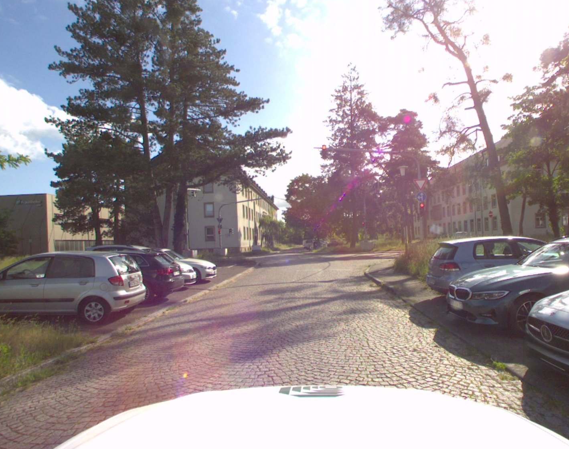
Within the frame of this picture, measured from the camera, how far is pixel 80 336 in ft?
21.7

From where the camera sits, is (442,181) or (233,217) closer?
(442,181)

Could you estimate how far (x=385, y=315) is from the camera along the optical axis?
7.71 metres

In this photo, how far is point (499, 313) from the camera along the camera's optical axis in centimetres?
563

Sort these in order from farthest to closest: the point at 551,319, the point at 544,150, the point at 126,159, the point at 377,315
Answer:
the point at 544,150, the point at 126,159, the point at 377,315, the point at 551,319

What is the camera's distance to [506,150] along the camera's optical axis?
31402 millimetres

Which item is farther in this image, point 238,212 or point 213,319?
point 238,212

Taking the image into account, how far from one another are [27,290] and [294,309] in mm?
5486

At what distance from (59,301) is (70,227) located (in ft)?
155

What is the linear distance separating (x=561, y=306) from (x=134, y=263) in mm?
8414

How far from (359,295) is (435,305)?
2.34 meters

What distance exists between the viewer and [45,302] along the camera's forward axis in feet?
26.7

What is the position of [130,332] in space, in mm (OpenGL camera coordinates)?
(-2934, -2061, -7578)

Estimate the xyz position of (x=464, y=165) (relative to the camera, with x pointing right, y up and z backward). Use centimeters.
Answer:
(1320, 424, -2797)

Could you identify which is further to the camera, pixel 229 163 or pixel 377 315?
pixel 229 163

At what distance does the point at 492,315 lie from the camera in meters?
5.67

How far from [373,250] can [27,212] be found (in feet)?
167

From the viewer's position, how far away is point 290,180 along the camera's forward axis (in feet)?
218

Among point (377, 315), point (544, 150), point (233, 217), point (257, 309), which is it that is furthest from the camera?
point (233, 217)

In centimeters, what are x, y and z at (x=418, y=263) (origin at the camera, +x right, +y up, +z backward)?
(489, -141, -1389)

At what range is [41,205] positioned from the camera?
2358 inches

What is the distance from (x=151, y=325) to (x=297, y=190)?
197 ft

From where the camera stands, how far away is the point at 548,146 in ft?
96.7
